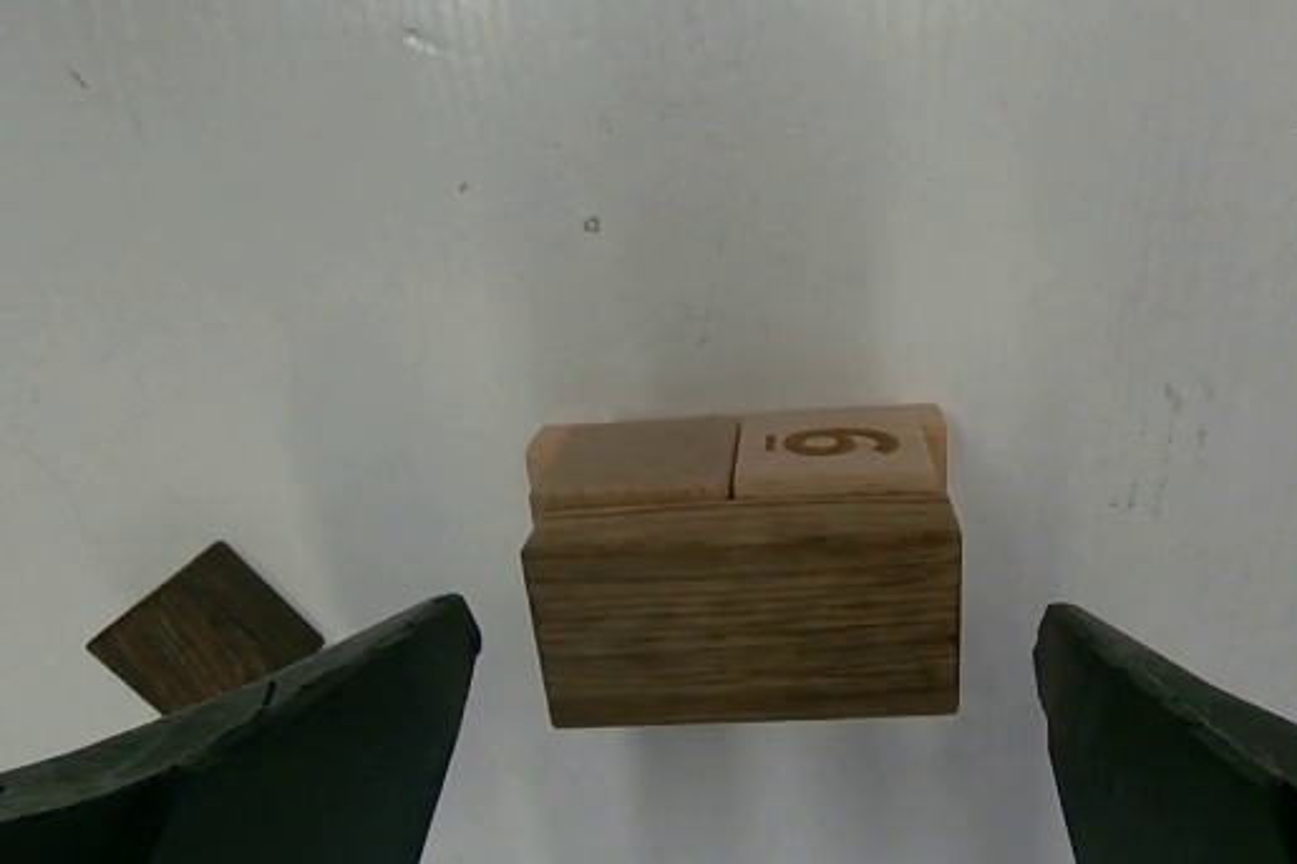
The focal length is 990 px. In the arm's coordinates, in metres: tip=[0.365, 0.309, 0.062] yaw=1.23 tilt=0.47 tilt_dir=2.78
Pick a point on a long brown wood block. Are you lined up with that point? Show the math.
Long brown wood block: at (215, 630)
Where the gripper would land: (751, 621)
Error right in the picture ≈ -0.106 m
Error up in the picture ≈ -0.023 m
Picture right, in the arm's axes = (cos(yaw), sin(yaw)) = (cos(1.23), sin(1.23)) = (0.334, 0.942)
Picture up, in the arm's axes = (-sin(yaw), cos(yaw)) = (-0.942, 0.334)
Move = error right · picture right + error up · picture up = -0.106 · (0.334, 0.942) + (-0.023) · (-0.942, 0.334) = (-0.014, -0.108) m
Target = tip + move = (0.365, 0.309) + (-0.014, -0.108) = (0.351, 0.201) m
Distance to move = √((-0.014)² + (-0.108)²) = 0.109 m
Lined up (within 0.02 m)? 0.109 ≥ 0.02, so no
